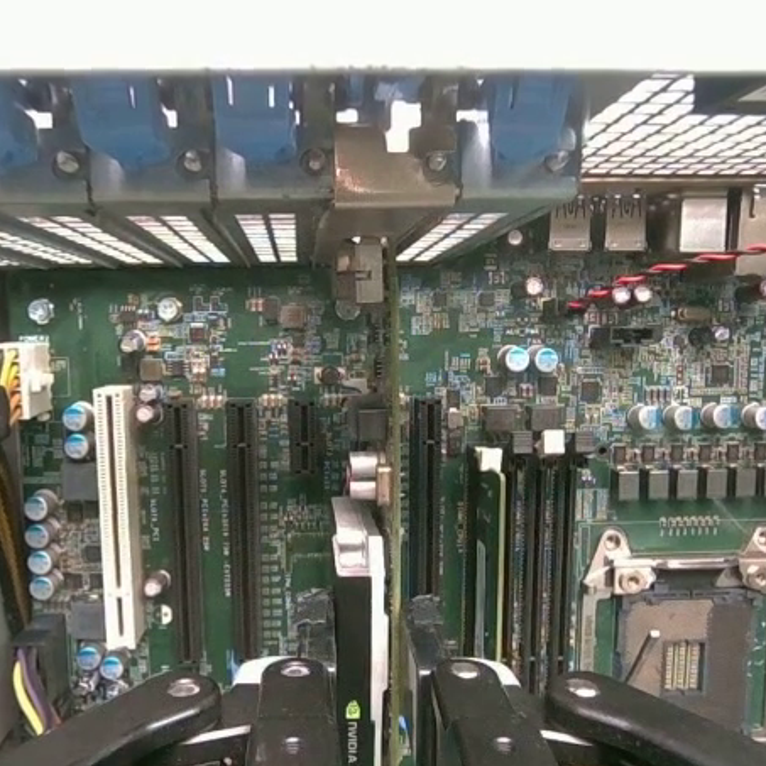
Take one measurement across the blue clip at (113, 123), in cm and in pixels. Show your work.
Physical span ~ 1.2 cm
Opposite edges: (80, 129), (163, 114)
Span in pixels = sqrt((163 - 80)**2 + (129 - 114)**2) = 84 px
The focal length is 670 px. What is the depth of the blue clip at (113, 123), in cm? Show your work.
Distance = focal length * physical span / span in pixels = 670 * 1.2 / 84 = 9.6 cm
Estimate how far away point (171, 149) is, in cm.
10.8
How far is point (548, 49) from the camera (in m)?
0.07
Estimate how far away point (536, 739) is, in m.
0.08
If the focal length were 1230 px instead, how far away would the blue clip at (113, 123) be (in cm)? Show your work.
Distance = focal length * physical span / span in pixels = 1230 * 1.2 / 84 = 17.6 cm
